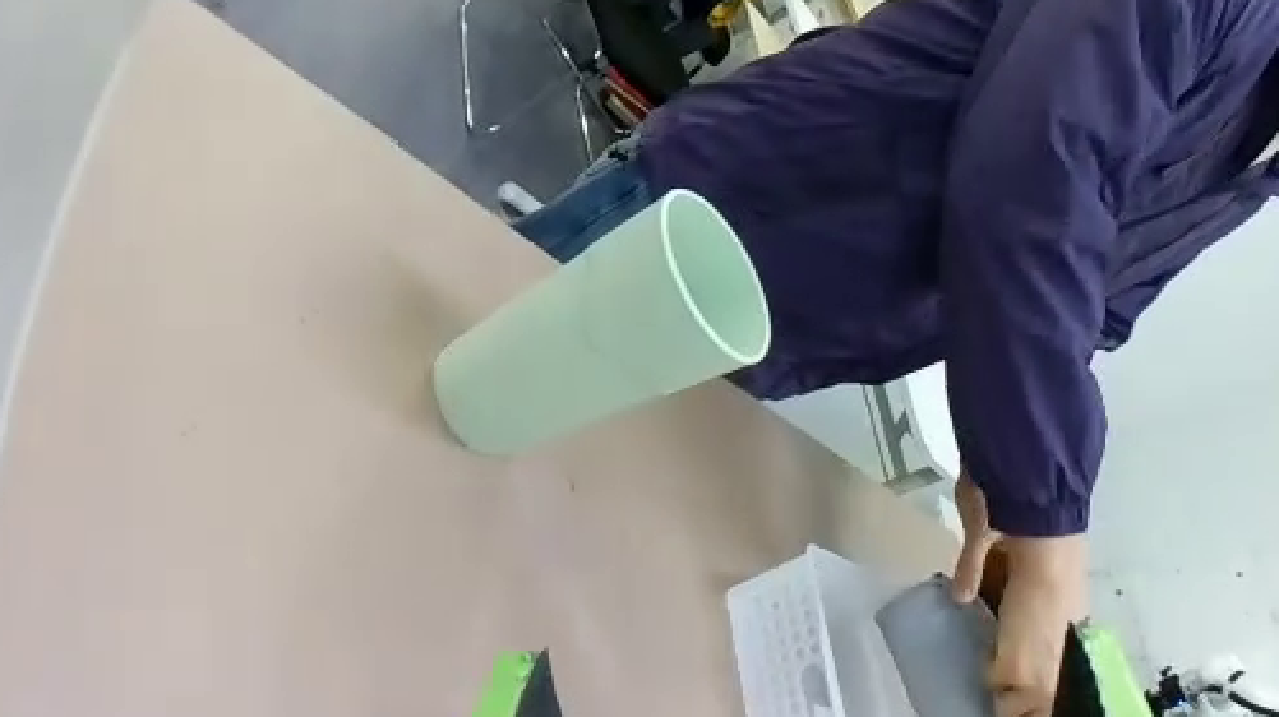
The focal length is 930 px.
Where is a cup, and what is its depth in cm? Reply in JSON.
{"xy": [598, 363], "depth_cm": 41.6}
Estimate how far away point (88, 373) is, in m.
0.29
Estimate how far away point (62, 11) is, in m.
0.32
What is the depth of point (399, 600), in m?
0.39
